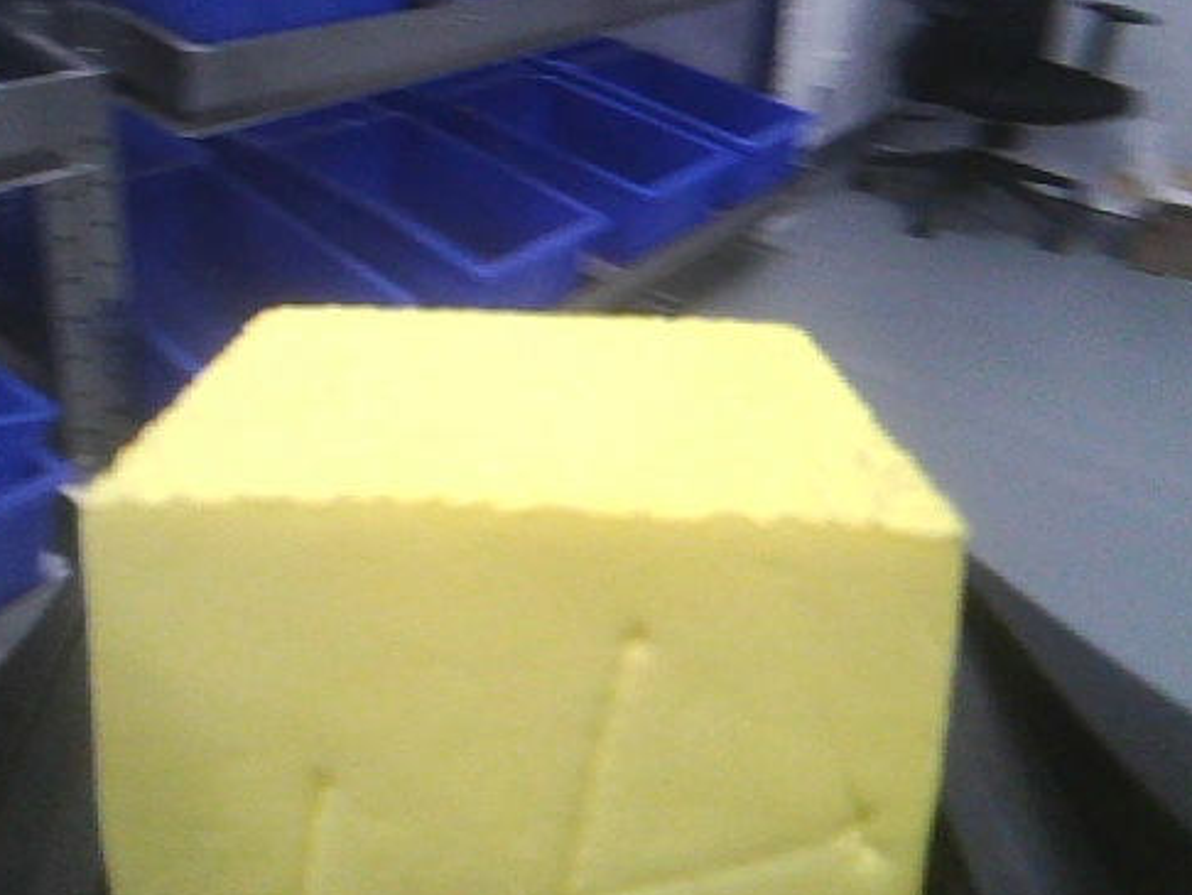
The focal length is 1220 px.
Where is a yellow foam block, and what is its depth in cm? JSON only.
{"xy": [518, 491], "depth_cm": 7.8}
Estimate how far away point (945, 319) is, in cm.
370.0
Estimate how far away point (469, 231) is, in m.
1.997
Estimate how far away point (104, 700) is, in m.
0.080
